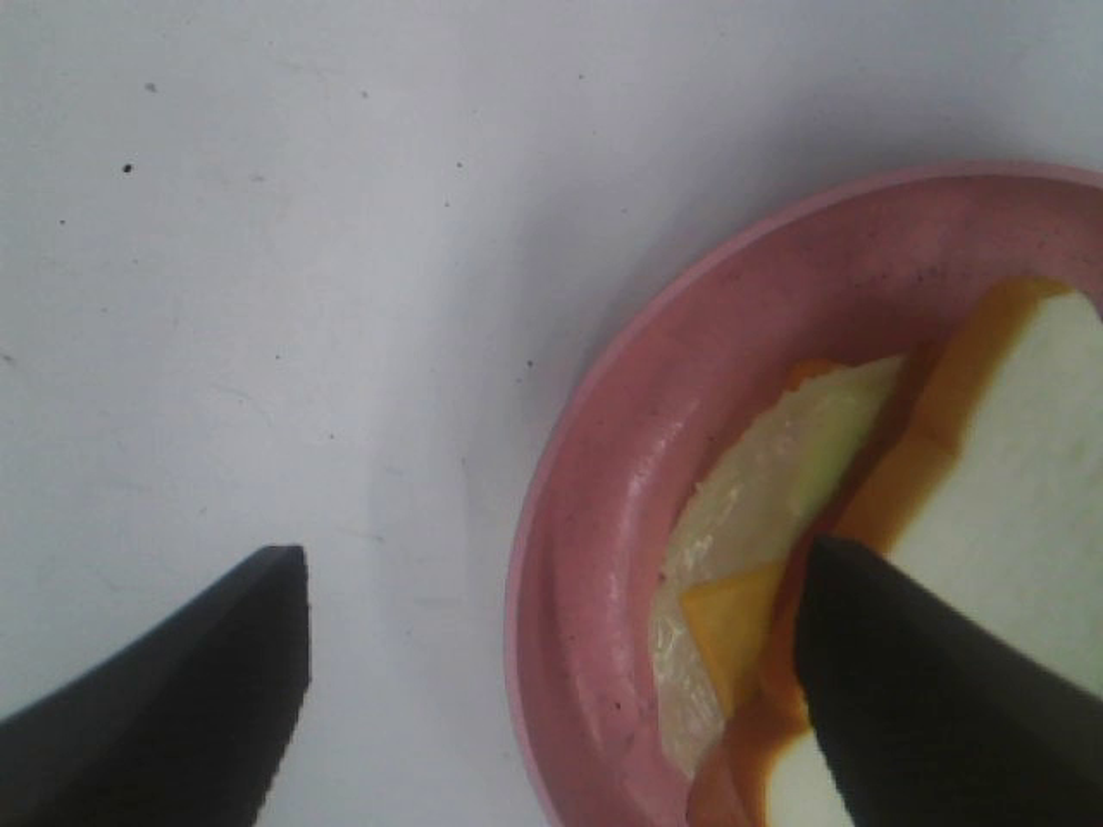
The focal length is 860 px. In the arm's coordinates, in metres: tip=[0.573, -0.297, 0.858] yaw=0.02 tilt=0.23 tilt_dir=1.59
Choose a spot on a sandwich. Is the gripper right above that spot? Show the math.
Sandwich: at (1017, 431)
Going straight down, the gripper lands at: (544, 470)
Gap right in the image ~ 0.090 m
Gap up in the image ~ 0.015 m
Image right, in the arm's axes = (cos(yaw), sin(yaw)) = (cos(0.02), sin(0.02)) = (1.000, 0.020)
Image up, in the arm's axes = (-sin(yaw), cos(yaw)) = (-0.020, 1.000)
Move = gap right * image right + gap up * image up = 0.090 * (1.000, 0.020) + 0.015 * (-0.020, 1.000) = (0.090, 0.017) m
Goal = tip + move = (0.573, -0.297) + (0.090, 0.017) = (0.663, -0.280) m
Length of the move = sqrt(0.090**2 + 0.017**2) = 0.092 m
Lined up (within 0.02 m)? 0.092 >= 0.02, so no
